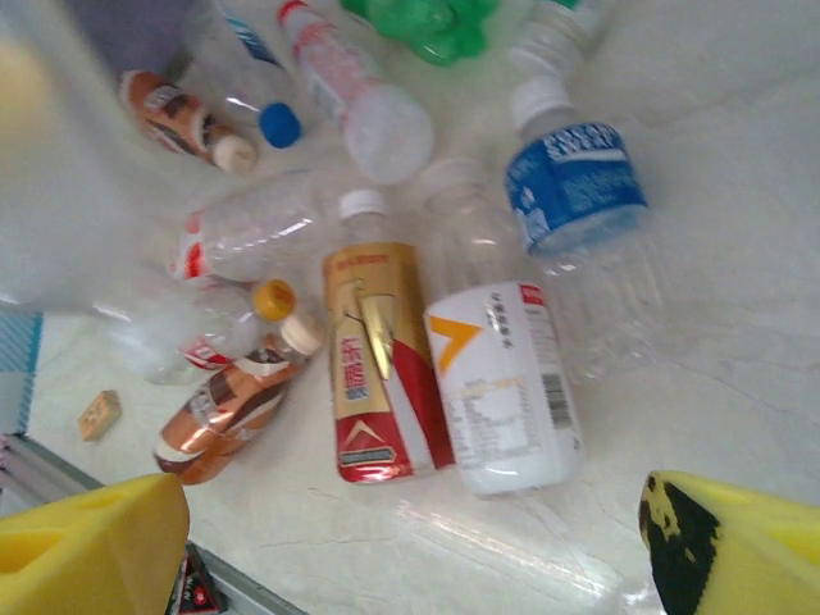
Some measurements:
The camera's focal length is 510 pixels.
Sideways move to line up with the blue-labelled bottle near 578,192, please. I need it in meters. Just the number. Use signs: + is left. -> -0.079
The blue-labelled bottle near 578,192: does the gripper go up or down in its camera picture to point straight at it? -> up
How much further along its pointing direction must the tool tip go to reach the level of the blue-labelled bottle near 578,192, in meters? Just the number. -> 0.167
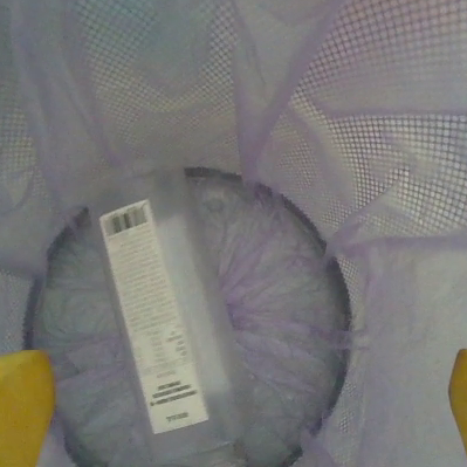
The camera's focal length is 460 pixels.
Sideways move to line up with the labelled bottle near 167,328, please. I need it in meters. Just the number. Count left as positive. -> +0.045
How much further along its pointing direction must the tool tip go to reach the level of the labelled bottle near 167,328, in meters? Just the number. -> 0.128
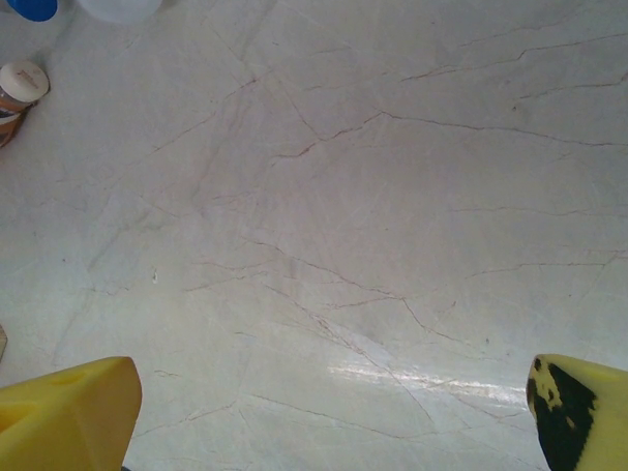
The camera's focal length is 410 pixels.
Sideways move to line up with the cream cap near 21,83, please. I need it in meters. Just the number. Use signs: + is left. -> +0.260
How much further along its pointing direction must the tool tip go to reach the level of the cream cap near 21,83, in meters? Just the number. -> 0.287
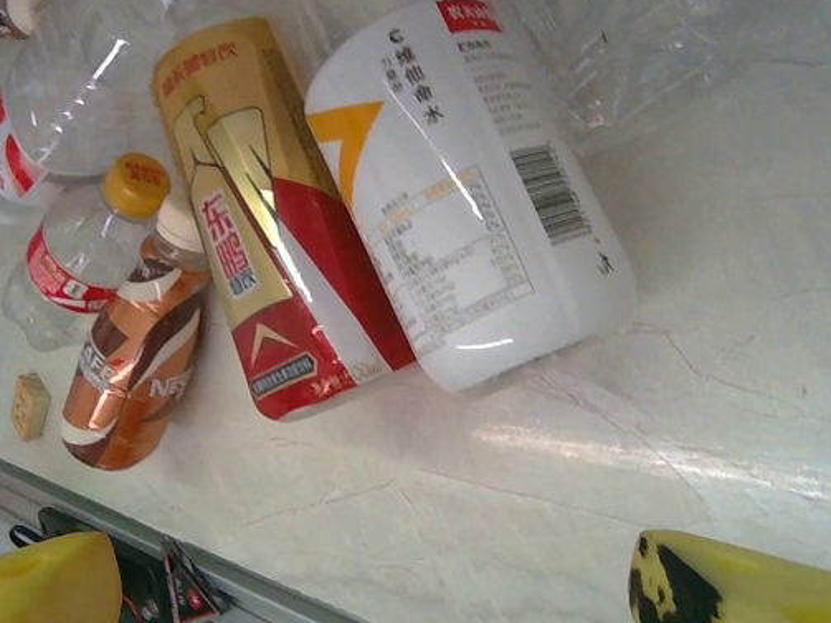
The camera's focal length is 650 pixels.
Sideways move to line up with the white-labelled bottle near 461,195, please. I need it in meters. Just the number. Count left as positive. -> -0.024
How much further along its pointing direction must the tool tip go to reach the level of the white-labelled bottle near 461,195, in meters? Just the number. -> 0.096
